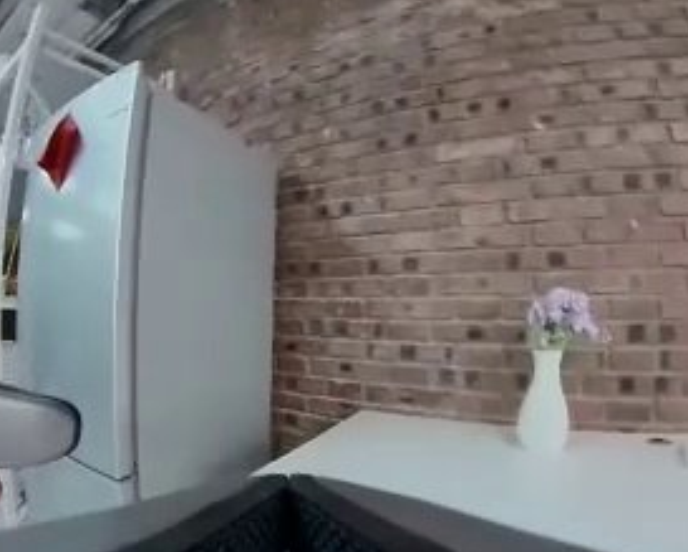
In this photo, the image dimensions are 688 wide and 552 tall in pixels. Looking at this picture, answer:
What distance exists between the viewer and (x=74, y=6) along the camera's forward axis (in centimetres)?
141.7

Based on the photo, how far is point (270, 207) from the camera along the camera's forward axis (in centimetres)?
110.6

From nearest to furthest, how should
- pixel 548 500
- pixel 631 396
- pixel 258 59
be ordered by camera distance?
pixel 548 500 < pixel 631 396 < pixel 258 59

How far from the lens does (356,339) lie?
1.05 meters

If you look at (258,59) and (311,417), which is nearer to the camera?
(311,417)

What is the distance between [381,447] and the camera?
29.06 inches

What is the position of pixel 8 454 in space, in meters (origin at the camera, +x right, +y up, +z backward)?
(-0.112, -0.061, -0.092)

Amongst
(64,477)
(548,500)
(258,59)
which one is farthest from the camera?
(258,59)

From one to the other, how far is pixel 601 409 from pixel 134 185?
3.649 ft

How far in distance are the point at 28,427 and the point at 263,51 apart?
1.48 meters

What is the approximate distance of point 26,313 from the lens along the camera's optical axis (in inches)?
29.97

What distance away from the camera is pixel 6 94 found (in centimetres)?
106.3

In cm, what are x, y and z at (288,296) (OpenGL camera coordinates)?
(-16.9, -6.2, -115.4)

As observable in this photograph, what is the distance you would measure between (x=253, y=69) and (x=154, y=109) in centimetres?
73.6

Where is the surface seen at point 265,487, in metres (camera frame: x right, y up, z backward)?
(-0.021, -0.060, -0.096)

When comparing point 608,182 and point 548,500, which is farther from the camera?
point 608,182

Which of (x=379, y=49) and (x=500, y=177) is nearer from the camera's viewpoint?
(x=500, y=177)

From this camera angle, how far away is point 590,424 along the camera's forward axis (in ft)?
2.58

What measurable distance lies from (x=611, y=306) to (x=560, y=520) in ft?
1.79

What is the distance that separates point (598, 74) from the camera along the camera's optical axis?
828 millimetres

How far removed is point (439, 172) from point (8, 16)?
7.919 feet

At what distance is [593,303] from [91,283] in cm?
107.5

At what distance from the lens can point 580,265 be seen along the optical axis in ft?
2.73
